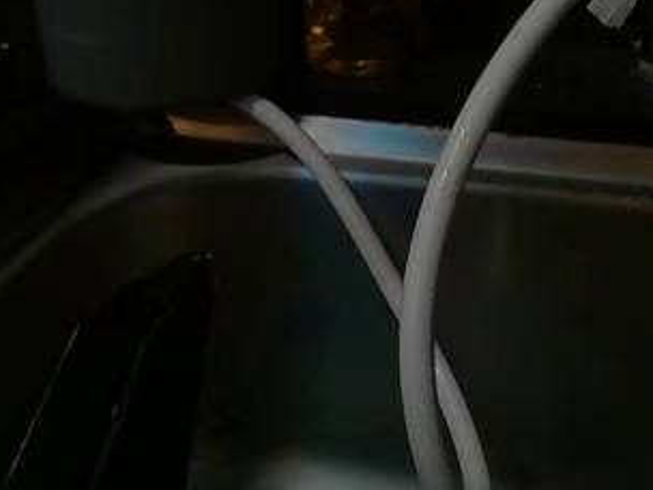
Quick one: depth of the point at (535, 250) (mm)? 395
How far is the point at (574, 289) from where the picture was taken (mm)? 399
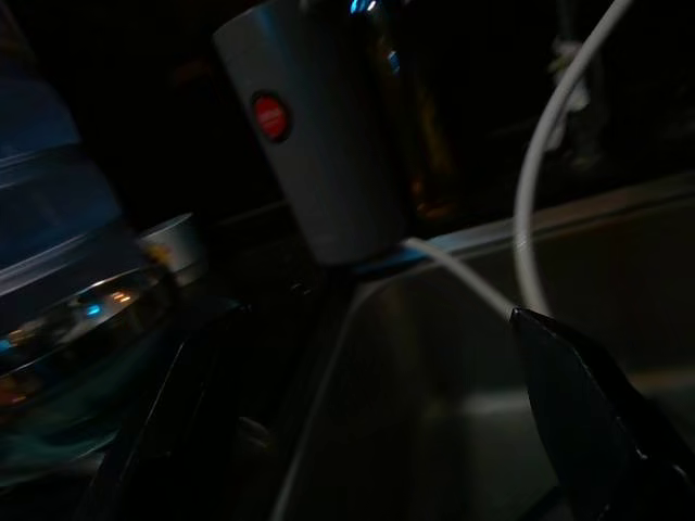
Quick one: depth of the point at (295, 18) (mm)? 367
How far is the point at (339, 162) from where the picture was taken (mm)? 410
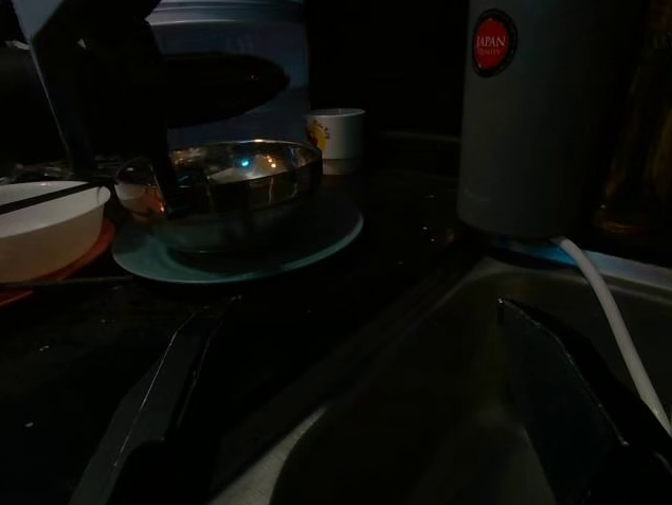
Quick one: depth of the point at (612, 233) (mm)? 386
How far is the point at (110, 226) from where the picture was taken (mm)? 391
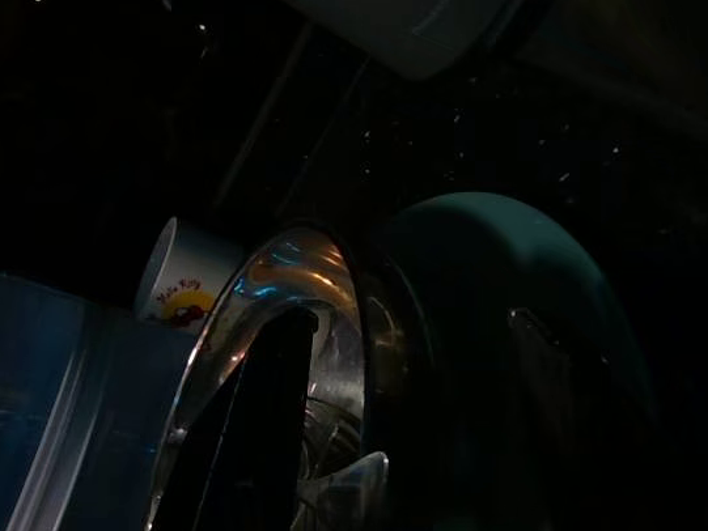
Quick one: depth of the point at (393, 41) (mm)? 310
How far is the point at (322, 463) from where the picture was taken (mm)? 162
